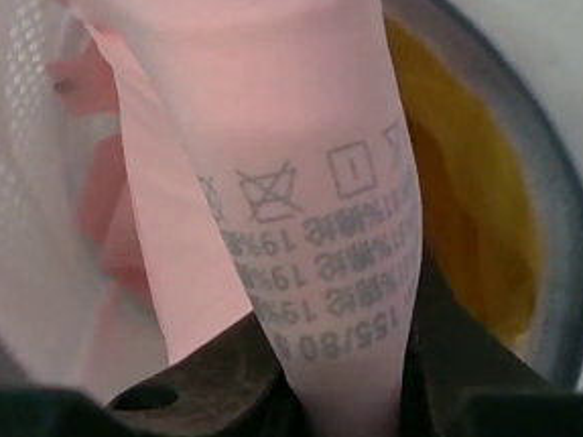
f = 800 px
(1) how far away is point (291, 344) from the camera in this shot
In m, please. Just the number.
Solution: 0.087
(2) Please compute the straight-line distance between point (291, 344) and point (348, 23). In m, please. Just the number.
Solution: 0.034
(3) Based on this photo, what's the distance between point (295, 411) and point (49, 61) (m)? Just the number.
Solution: 0.141
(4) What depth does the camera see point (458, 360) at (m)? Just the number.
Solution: 0.087
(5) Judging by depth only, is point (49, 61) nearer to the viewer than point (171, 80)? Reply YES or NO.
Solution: NO
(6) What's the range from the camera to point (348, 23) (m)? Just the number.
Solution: 0.078
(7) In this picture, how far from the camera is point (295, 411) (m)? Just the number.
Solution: 0.072
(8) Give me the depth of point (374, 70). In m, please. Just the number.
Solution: 0.081
